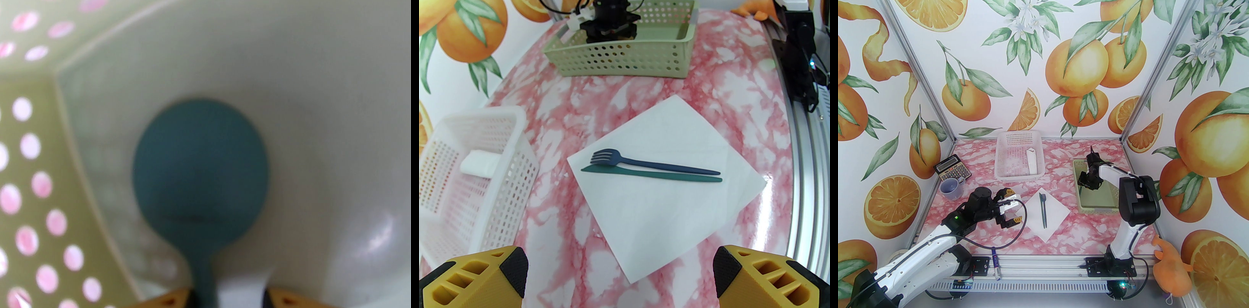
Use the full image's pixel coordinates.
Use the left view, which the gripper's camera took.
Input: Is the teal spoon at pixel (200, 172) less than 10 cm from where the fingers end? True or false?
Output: true
